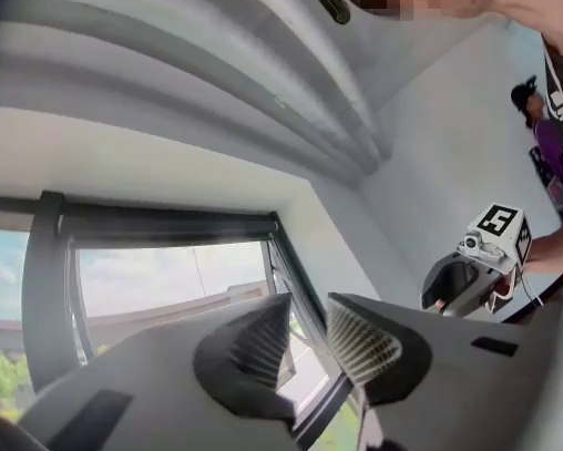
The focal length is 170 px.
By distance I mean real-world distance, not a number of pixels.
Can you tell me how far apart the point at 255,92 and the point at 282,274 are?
81.5 centimetres

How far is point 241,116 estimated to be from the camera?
60.3cm

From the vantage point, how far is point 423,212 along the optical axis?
3.712 ft

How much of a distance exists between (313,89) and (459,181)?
1.40m

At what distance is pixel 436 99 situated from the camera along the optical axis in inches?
37.75

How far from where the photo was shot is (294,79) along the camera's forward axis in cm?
50.1

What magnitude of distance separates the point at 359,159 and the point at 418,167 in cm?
65.6

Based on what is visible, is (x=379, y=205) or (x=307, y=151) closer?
(x=307, y=151)

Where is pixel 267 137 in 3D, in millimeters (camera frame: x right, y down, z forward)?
(-74, -409, 734)

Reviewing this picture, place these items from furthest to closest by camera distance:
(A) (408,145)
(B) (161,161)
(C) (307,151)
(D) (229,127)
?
(A) (408,145), (C) (307,151), (D) (229,127), (B) (161,161)

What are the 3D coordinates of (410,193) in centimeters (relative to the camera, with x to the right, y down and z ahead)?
(115.3, -28.0, 121.8)

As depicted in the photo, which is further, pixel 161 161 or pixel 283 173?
pixel 283 173

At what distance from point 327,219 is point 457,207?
4.062 feet

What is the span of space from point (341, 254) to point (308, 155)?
60.1cm

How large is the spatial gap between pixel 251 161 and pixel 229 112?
245 millimetres

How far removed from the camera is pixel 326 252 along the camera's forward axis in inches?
28.25

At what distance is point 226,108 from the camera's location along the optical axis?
55.2 centimetres

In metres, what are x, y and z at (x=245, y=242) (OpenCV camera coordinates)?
(-0.165, 0.076, 0.773)

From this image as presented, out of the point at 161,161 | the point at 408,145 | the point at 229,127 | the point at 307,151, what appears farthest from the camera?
the point at 408,145

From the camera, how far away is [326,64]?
46.1 cm

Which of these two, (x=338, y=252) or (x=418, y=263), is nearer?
(x=338, y=252)

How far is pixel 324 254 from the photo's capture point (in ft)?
2.38

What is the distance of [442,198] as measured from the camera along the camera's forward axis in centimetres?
101.0
